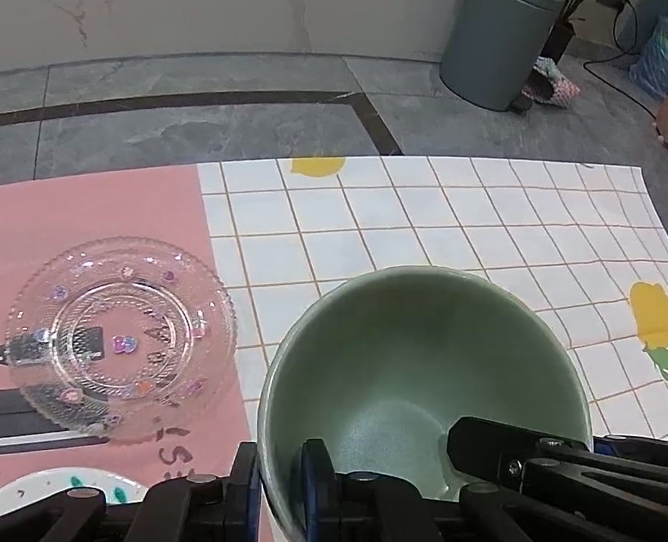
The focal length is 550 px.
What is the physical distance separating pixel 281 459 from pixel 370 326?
2.05 inches

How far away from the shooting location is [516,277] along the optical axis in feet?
1.509

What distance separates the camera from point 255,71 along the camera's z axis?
1.352 m

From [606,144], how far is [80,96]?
1.557 metres

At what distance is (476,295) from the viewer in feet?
0.543

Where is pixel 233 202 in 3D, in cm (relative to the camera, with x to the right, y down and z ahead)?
(-8.1, -5.6, 43.7)

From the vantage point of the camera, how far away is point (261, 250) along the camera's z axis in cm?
41.1

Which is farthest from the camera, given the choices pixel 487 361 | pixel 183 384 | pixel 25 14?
pixel 25 14

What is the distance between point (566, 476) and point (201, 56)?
1.457 meters

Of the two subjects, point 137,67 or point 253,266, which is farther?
point 137,67

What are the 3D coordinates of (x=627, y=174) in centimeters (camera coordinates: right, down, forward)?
(37.3, -12.8, 61.5)

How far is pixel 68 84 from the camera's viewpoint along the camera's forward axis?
3.864 ft

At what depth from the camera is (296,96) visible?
51.75 inches

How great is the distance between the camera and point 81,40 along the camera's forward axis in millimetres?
1195

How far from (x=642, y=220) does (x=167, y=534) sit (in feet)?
2.158

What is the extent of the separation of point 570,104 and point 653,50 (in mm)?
793

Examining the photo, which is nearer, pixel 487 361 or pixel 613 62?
pixel 487 361

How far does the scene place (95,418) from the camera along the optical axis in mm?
292

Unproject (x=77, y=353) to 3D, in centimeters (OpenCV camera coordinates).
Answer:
(-16.4, 5.1, 31.8)

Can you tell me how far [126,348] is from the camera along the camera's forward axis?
0.330m

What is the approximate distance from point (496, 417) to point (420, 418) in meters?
0.026

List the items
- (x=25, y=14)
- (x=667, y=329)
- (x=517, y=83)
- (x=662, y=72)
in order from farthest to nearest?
(x=662, y=72)
(x=517, y=83)
(x=25, y=14)
(x=667, y=329)

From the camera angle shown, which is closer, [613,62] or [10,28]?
[10,28]
